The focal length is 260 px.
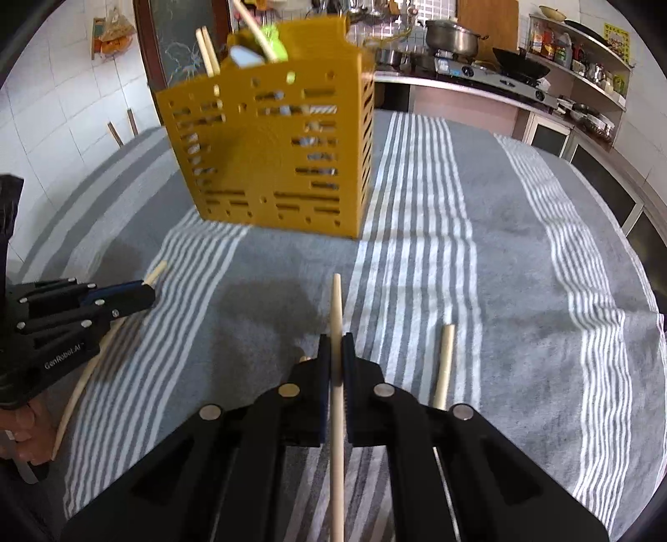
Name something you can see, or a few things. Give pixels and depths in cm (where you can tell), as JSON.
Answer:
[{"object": "striped tablecloth", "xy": [520, 292], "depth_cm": 15.2}, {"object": "gas stove", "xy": [492, 69]}, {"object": "steel pot", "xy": [452, 35]}]

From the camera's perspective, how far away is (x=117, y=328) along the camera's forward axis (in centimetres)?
14.9

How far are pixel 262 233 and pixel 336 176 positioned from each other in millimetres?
78

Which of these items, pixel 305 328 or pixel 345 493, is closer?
pixel 345 493

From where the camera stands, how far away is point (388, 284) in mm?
165

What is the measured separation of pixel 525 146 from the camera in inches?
12.37

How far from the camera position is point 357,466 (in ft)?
0.330

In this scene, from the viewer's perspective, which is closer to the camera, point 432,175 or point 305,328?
point 305,328

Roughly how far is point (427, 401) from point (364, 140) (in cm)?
15.9

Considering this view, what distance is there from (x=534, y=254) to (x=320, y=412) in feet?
0.697

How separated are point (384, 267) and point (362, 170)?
68 millimetres

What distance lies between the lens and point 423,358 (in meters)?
0.133

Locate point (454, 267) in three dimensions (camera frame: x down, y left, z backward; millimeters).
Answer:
(-5, -86, -169)

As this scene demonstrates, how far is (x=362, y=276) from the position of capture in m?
0.170

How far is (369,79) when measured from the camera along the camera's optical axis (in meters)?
0.131

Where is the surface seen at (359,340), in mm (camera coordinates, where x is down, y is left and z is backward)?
(37, -15, -143)

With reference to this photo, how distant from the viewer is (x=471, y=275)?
16.4cm

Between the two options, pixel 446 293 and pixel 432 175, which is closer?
pixel 446 293
